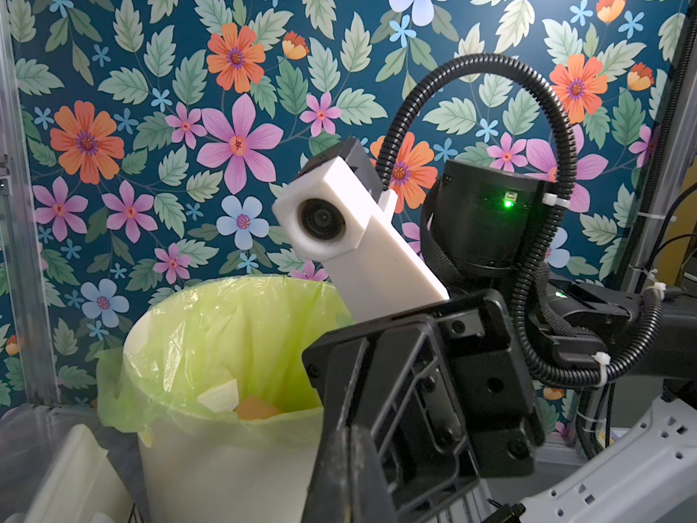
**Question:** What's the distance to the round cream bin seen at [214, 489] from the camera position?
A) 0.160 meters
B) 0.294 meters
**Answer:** B) 0.294 meters

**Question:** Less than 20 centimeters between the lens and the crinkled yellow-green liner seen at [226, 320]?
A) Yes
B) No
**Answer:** B) No

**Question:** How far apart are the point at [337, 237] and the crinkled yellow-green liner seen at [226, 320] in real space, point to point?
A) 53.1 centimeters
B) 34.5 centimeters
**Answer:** B) 34.5 centimeters

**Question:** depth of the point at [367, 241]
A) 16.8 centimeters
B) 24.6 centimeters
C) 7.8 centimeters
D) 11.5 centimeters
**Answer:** A) 16.8 centimeters

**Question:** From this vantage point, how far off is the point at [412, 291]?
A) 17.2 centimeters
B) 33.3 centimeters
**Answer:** A) 17.2 centimeters

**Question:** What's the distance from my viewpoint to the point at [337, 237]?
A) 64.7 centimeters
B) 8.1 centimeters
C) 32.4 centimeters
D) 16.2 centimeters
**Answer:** D) 16.2 centimeters

